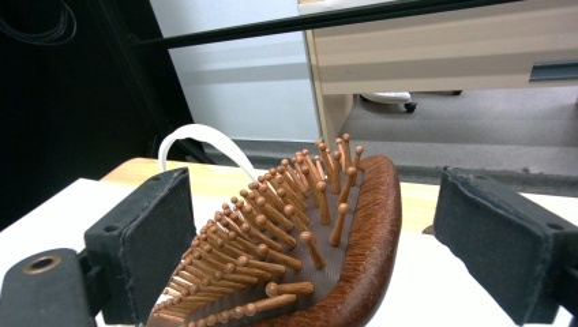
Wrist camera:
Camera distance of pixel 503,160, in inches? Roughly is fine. The depth is 49 inches.
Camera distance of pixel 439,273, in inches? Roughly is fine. The depth is 9 inches.
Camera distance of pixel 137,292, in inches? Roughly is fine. The depth is 3 inches.
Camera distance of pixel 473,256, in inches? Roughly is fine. The depth is 3 inches.
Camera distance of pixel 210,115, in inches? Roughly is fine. The depth is 65 inches.
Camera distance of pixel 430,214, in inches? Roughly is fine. The depth is 12 inches.
